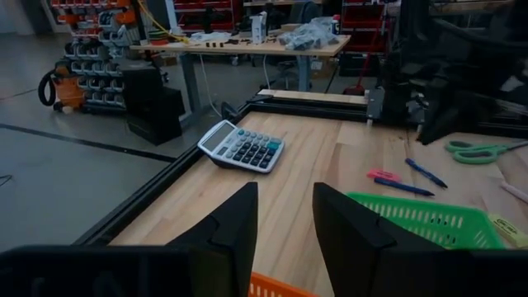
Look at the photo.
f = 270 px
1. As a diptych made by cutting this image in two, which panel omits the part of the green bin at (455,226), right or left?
Left.
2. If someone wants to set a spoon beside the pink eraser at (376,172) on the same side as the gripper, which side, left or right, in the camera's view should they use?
Left.
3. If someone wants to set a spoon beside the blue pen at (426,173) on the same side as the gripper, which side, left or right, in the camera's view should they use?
Left.
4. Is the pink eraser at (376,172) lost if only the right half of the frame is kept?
No.
